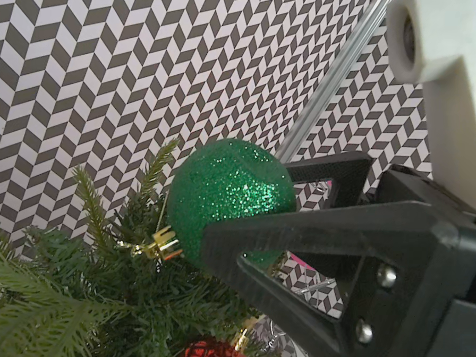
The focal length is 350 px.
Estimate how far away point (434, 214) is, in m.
0.110
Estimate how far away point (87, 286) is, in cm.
20.3
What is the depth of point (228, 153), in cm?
14.4
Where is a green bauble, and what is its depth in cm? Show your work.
Position in the image: (232, 180)
Edges: (168, 223), (278, 161)
Size in pixels = √((278 − 168)² + (223 − 161)²) = 126 px
Physical size ≈ 5.2 cm
Distance = focal length × physical size ÷ size in pixels = 350 × 5.2 ÷ 126 = 14.4 cm
